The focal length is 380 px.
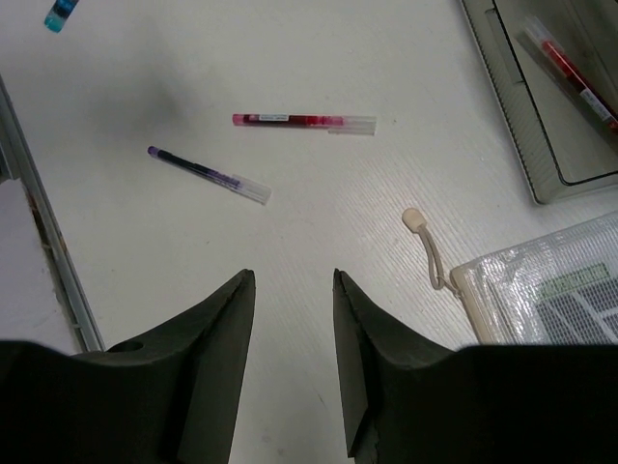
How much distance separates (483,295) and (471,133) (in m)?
0.141

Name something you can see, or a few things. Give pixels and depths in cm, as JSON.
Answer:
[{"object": "zip pouch", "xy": [541, 301], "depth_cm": 28.7}]

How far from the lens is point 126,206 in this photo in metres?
0.385

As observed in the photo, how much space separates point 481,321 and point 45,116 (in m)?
0.506

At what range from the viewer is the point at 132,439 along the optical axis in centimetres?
5.5

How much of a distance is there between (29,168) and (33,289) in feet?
0.464

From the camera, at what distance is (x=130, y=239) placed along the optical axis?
0.374m

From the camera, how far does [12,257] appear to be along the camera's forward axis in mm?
392

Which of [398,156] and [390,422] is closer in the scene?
[390,422]

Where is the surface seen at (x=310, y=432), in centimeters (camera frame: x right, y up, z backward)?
(0.1, -15.6, -30.1)

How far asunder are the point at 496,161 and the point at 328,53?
0.636 feet

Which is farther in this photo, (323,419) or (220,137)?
(220,137)

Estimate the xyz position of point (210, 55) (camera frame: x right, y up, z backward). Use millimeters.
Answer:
(-107, 197, -407)

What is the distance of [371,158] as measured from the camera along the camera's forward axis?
345 mm

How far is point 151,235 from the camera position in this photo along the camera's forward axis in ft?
1.217

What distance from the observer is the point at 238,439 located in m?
0.311

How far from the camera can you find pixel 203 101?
1.296ft

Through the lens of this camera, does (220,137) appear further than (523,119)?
Yes
